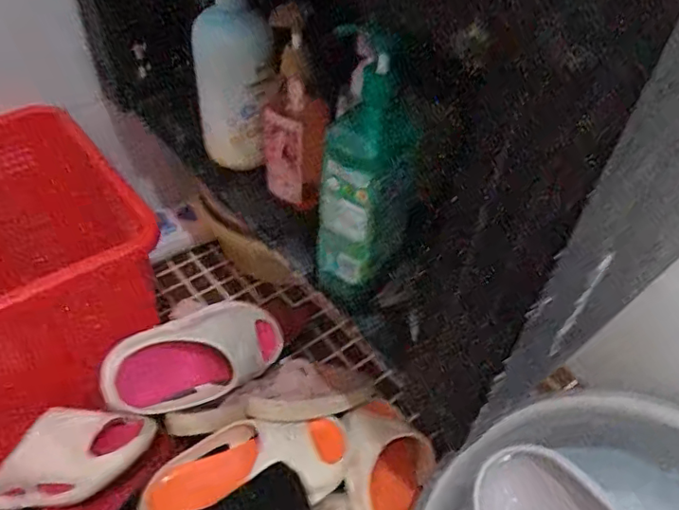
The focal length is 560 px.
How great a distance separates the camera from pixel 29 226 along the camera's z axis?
24.95 inches

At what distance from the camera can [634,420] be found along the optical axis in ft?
2.613

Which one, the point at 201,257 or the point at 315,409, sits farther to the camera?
the point at 201,257

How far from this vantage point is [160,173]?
960 millimetres

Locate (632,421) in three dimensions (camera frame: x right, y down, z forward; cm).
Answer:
(42.2, 24.0, 79.7)

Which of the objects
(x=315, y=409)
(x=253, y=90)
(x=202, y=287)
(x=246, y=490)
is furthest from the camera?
(x=202, y=287)

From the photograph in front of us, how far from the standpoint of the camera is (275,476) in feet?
1.626

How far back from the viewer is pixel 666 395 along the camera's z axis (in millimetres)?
792

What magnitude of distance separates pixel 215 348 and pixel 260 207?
0.208 m

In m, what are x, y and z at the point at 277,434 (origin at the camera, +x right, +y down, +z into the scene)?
(-0.084, 0.244, 0.759)

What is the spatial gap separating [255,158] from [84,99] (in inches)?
11.03

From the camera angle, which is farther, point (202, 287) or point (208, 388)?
point (202, 287)

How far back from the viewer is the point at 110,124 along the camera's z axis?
852 millimetres

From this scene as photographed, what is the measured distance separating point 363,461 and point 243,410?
0.575ft

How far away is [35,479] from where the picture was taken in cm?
67.6

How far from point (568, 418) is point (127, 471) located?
0.609m

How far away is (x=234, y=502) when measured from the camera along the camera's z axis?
487 millimetres

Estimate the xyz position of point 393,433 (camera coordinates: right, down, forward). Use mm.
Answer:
(76, 250, 780)

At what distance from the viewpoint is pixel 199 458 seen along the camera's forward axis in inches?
29.13

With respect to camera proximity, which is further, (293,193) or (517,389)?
(517,389)

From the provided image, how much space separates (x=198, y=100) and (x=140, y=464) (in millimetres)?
488

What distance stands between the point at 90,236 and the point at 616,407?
74.4 centimetres

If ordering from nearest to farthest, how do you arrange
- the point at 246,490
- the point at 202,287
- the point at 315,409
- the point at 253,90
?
the point at 246,490 → the point at 253,90 → the point at 315,409 → the point at 202,287
